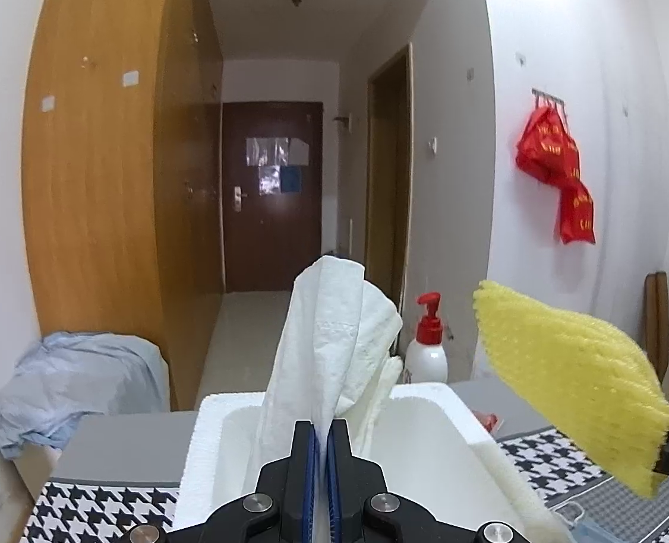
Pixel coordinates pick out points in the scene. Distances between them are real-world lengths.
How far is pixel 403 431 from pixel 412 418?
0.040 feet

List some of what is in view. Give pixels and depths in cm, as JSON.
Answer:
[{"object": "foam box", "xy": [210, 457], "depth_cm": 17.1}]

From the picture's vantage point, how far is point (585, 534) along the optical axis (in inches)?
9.40

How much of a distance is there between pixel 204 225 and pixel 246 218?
1233 mm

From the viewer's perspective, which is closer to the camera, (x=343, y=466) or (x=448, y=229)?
(x=343, y=466)

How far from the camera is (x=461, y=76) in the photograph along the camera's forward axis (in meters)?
1.48

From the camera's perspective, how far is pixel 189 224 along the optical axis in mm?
1898

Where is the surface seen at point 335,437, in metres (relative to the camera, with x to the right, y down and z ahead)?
(0.001, 0.050, 0.102)

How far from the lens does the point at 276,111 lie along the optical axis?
358.4 cm

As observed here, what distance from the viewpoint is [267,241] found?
384.2 centimetres

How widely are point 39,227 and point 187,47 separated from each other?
45.46 inches

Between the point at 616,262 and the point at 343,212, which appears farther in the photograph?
the point at 343,212

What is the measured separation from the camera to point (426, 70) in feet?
5.86

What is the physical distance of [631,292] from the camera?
5.476 ft

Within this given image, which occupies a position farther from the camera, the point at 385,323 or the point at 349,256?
the point at 349,256

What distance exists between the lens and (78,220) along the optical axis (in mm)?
1129

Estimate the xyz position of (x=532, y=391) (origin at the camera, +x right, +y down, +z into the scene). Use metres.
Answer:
(0.081, 0.045, 0.127)

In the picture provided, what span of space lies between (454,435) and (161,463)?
34.5cm
